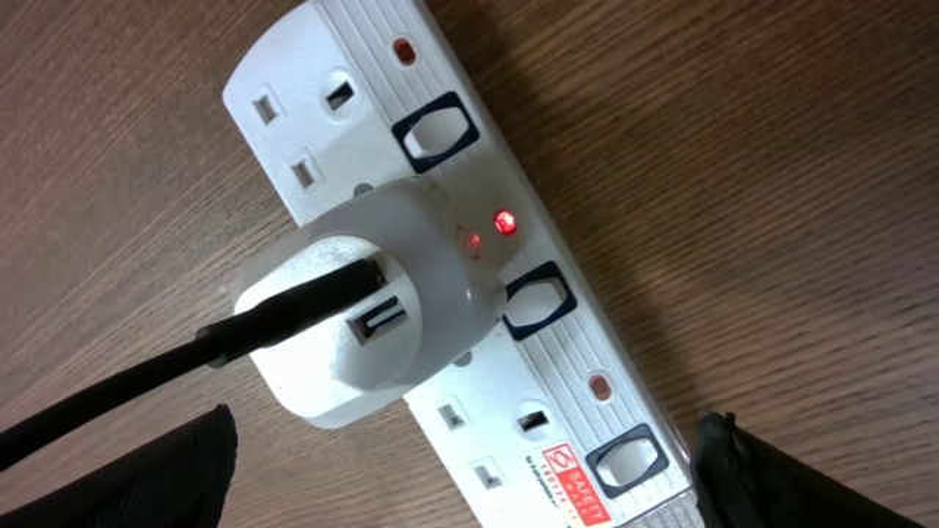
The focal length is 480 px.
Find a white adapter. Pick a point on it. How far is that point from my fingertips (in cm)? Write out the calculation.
Where the fingertips would meet: at (464, 437), depth: about 9.5 cm
White adapter: at (344, 367), depth: about 11.2 cm
Ahead = object depth - fingertip depth = 11.2 - 9.5 = 1.7 cm
Right of the fingertips: about -2.8 cm
Down from the fingertips: about -1.0 cm
Straight-line distance = sqrt(ahead^2 + right^2 + down^2) = sqrt(1.7^2 + (-2.8)^2 + (-1.0)^2) = 3.4 cm
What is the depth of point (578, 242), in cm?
14.8
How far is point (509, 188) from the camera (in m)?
0.132
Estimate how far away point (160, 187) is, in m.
0.192
